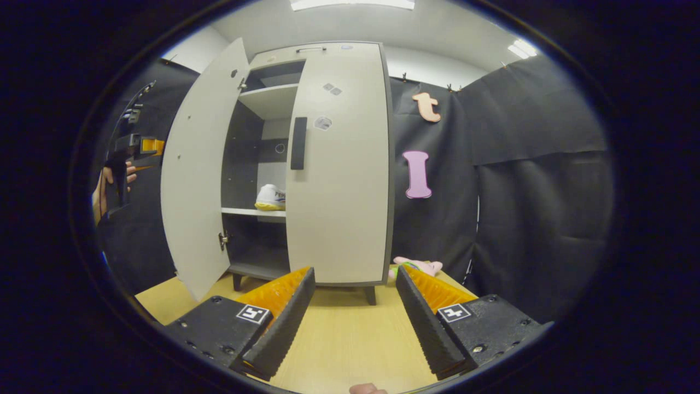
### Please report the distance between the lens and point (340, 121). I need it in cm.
38.6 centimeters or so.

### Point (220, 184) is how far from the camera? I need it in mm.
Around 404 millimeters.

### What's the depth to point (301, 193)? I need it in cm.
Approximately 39.7 centimeters.

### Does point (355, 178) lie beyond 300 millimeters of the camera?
yes

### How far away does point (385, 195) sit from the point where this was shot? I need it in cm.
Approximately 41.4 centimeters.

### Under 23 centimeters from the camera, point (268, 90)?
no

